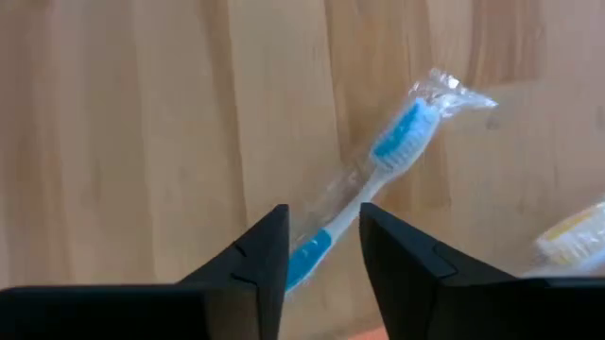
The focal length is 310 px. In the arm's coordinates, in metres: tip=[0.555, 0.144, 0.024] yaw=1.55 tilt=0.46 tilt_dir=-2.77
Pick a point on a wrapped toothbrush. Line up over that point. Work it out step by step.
Wrapped toothbrush: pixel (379, 184)
Spot straight below the gripper: (334, 214)
Gap right in the picture ≈ 0.019 m
Gap up in the picture ≈ 0.012 m
Picture right, in the arm's axes = (cos(yaw), sin(yaw)) = (cos(1.55), sin(1.55)) = (0.021, 1.000)
Picture up, in the arm's axes = (-sin(yaw), cos(yaw)) = (-1.000, 0.021)
Move = gap right * picture right + gap up * picture up = 0.019 * (0.021, 1.000) + 0.012 * (-1.000, 0.021) = (-0.012, 0.019) m
Goal = tip + move = (0.555, 0.144) + (-0.012, 0.019) = (0.543, 0.163) m
Length of the move = sqrt((-0.012)^2 + 0.019^2) = 0.022 m
Lined up to begin with (within 0.02 m)? 0.022 >= 0.02, so no
